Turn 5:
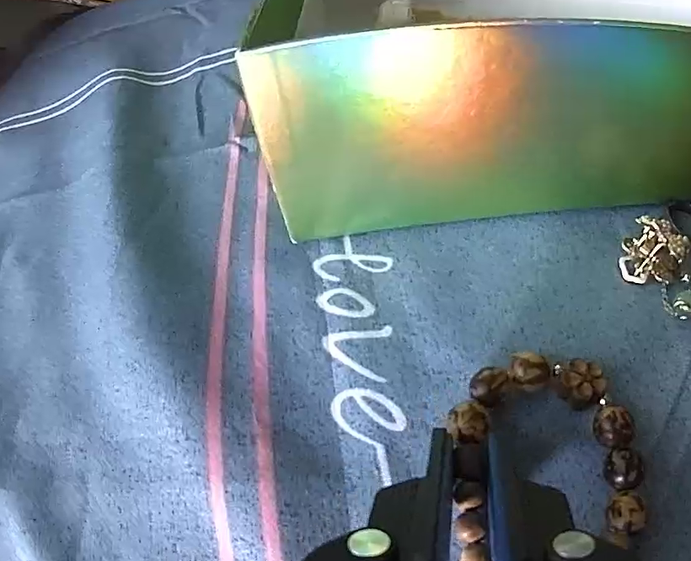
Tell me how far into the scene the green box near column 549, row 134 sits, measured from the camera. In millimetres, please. 140 millimetres
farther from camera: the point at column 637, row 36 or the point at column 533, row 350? the point at column 533, row 350
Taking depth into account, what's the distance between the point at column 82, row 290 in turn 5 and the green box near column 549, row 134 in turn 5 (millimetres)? 178 millimetres
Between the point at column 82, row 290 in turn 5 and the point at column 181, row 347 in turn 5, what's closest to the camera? the point at column 181, row 347 in turn 5
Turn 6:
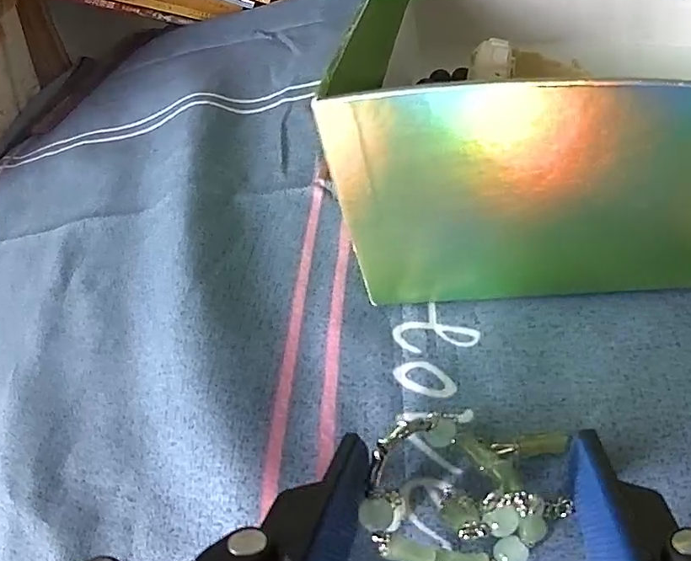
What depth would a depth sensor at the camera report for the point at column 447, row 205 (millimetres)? 129 millimetres
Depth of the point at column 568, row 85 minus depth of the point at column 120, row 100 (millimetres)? -286 millimetres
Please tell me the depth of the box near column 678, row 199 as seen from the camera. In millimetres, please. 112 millimetres
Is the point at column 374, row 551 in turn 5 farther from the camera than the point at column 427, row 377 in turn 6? no
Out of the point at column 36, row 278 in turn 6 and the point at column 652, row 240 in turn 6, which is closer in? the point at column 652, row 240 in turn 6
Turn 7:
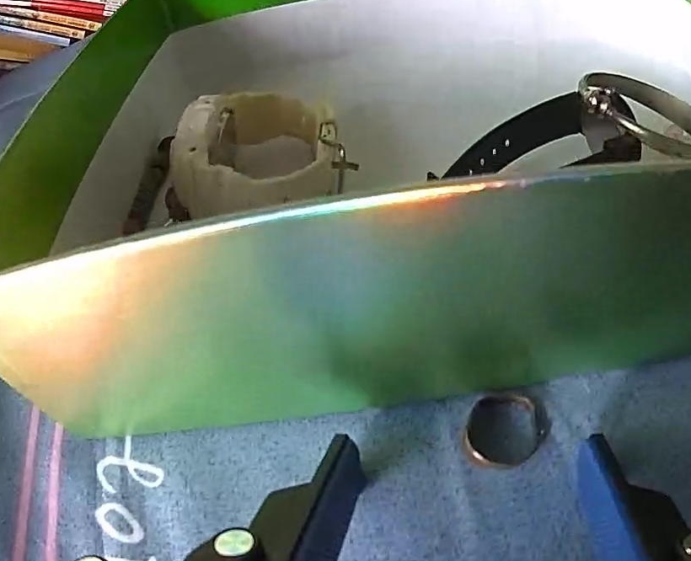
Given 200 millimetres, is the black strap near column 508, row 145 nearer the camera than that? yes
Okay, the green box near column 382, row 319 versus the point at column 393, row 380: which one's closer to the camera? the green box near column 382, row 319
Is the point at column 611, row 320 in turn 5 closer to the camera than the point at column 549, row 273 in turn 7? no
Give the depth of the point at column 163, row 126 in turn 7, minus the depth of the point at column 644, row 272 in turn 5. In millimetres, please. 86 millimetres
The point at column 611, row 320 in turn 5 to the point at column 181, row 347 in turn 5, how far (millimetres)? 135 millimetres
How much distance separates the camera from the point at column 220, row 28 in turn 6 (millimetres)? 426 millimetres
